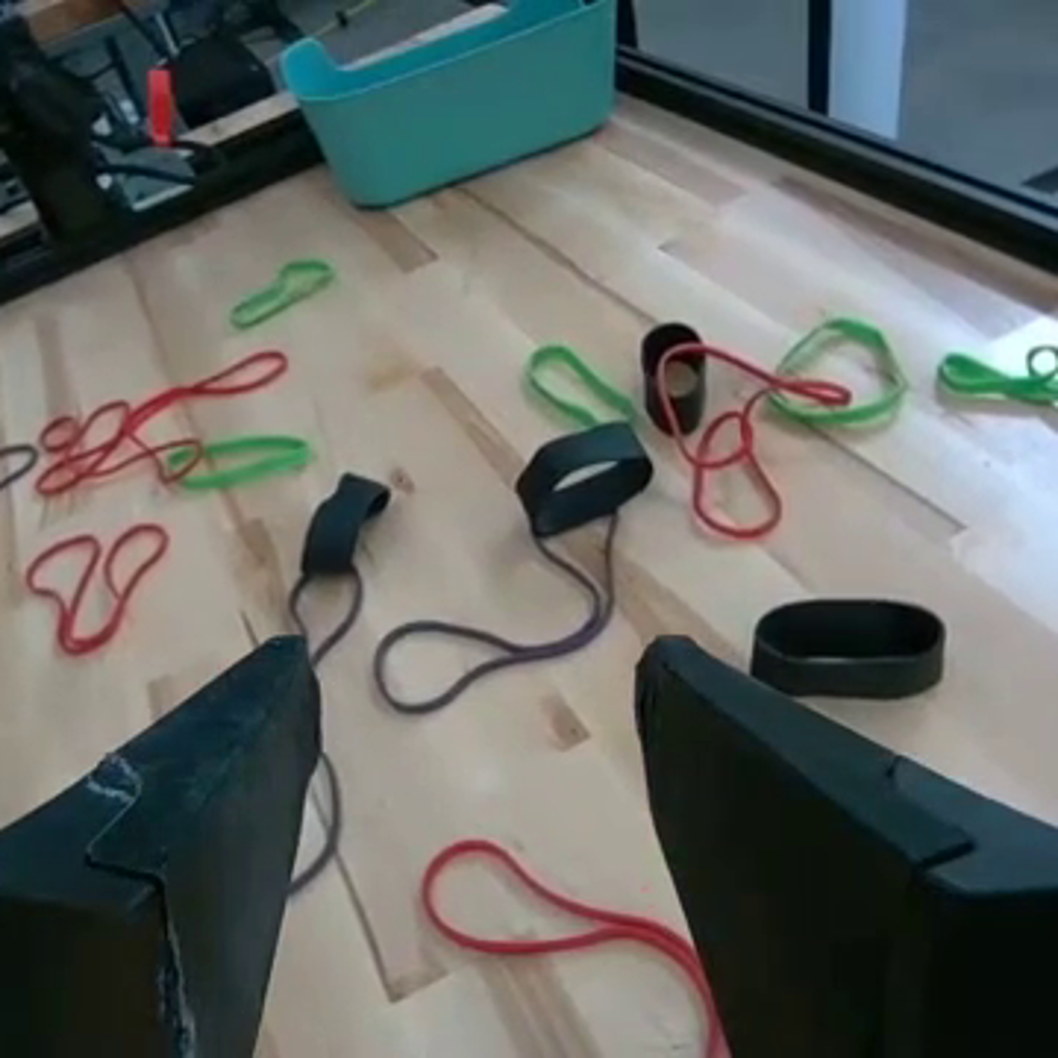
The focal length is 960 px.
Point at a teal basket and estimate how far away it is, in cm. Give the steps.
Position in the image: (495, 92)
Edges: (313, 128), (611, 74)
Size in pixels = sqrt((611 - 313)^2 + (128 - 74)^2) = 303 px
True size ≈ 18.1 cm
Depth = focal length * true size / size in pixels = 960 * 18.1 / 303 = 57.3 cm
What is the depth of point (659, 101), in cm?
59.2
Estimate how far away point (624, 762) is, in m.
0.288
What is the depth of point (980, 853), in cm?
6.1
